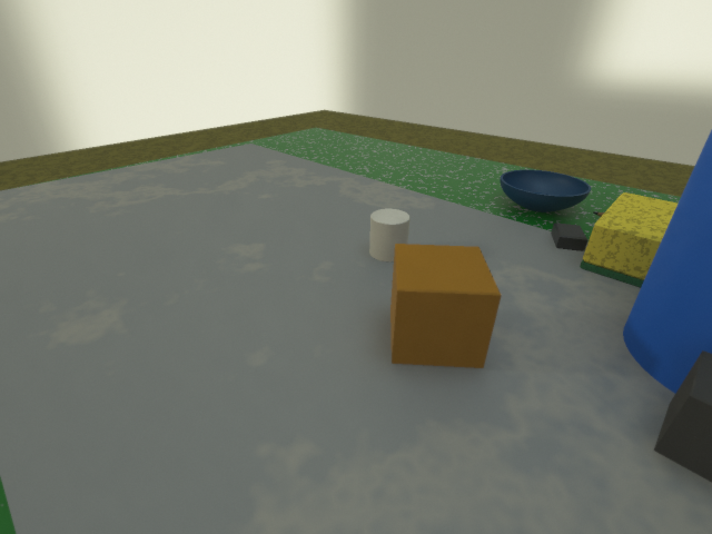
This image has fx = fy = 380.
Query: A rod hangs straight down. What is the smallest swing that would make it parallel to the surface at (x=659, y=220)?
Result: 90°
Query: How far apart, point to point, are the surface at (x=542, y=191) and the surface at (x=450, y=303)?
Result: 31.2 centimetres
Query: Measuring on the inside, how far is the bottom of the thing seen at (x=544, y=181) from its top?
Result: 2.1 centimetres
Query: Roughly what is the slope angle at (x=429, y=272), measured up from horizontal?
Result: 0°
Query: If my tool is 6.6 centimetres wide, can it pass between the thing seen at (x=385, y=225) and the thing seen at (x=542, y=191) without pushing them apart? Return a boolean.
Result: True
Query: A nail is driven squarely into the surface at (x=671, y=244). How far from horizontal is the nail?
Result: 1°
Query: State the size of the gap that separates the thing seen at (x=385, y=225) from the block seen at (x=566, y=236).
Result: 12.8 centimetres
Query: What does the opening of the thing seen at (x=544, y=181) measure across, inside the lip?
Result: 8.2 centimetres
